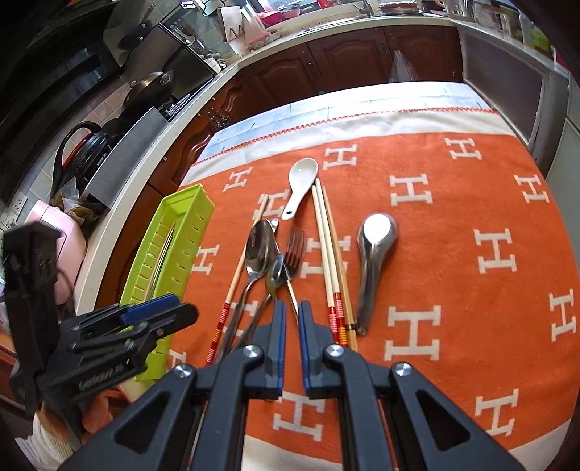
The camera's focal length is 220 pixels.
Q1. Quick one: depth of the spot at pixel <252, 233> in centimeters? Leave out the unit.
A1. 24.4

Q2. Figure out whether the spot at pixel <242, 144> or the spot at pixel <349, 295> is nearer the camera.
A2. spot at pixel <349, 295>

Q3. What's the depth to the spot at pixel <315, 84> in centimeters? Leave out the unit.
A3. 85.9

